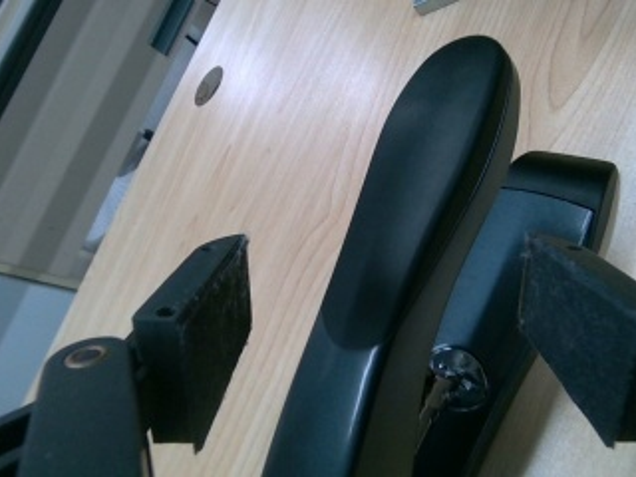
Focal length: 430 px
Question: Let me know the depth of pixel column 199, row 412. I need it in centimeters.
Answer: Around 7.8 cm.

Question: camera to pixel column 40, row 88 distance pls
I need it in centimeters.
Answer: Around 122.6 cm.

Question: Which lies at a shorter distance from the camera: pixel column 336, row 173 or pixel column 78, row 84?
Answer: Pixel column 336, row 173.

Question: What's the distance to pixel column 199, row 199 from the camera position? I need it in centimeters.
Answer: Around 39.8 cm.

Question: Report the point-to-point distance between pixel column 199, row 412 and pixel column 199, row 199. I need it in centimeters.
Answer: Around 33.8 cm.

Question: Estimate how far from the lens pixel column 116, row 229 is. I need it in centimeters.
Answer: Around 50.6 cm.

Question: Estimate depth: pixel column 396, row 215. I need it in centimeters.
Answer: Around 11.5 cm.

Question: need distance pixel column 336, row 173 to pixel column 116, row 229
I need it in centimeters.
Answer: Around 33.0 cm.

